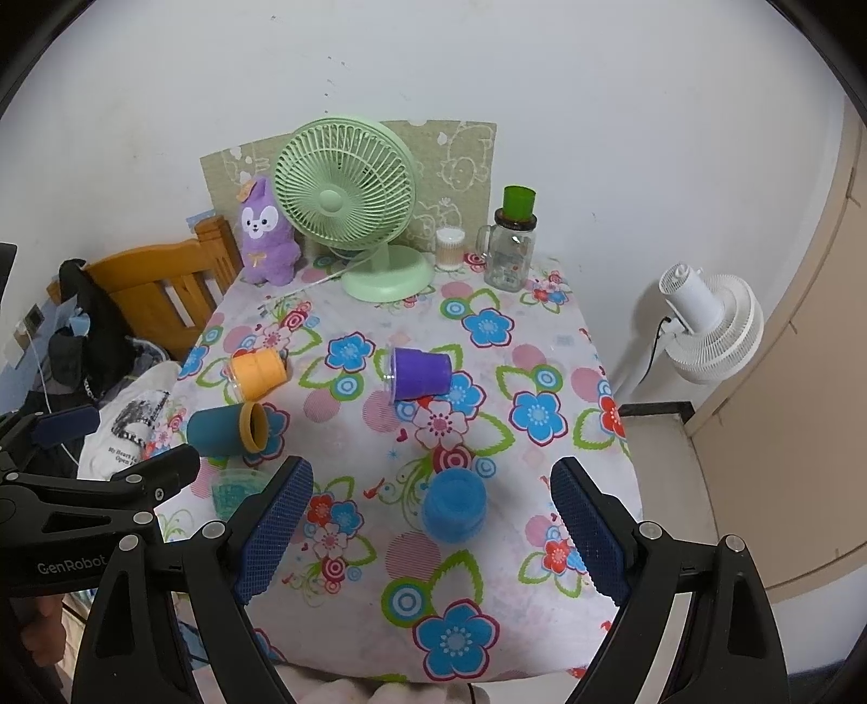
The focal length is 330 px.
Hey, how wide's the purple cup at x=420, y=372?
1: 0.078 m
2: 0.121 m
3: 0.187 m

1: 0.078 m

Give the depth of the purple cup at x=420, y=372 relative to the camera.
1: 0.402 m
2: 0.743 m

1: 0.402 m

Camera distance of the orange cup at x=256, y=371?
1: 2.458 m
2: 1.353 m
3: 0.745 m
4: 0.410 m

4: 0.410 m

